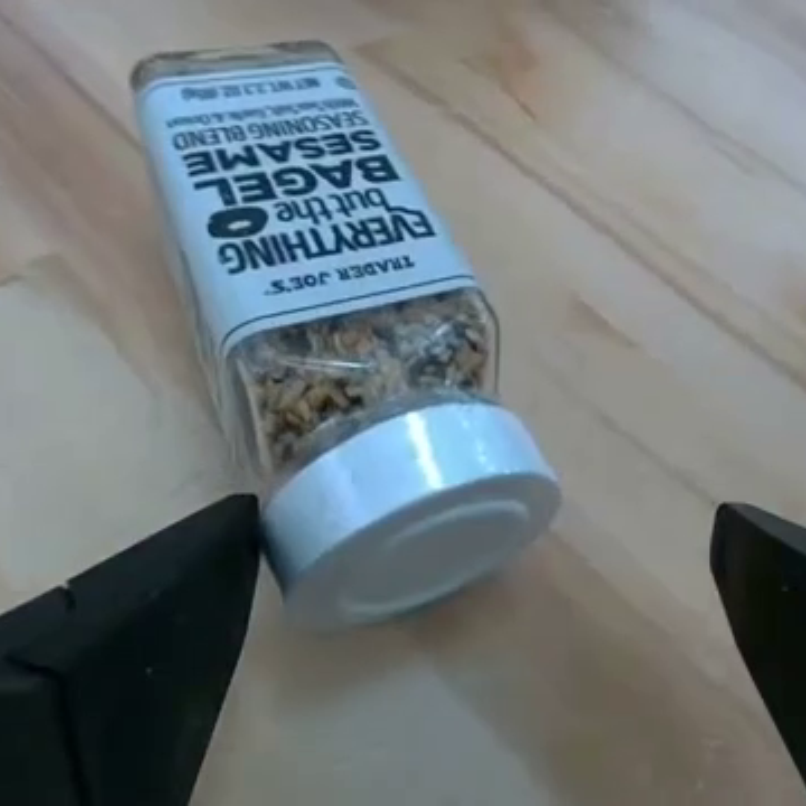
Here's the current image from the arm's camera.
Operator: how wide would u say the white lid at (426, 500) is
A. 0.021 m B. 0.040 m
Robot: B
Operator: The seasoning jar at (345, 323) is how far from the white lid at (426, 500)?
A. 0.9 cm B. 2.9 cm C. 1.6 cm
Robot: B
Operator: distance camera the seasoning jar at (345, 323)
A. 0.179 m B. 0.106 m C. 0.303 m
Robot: B
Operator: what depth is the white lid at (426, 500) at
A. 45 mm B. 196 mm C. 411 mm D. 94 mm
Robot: D
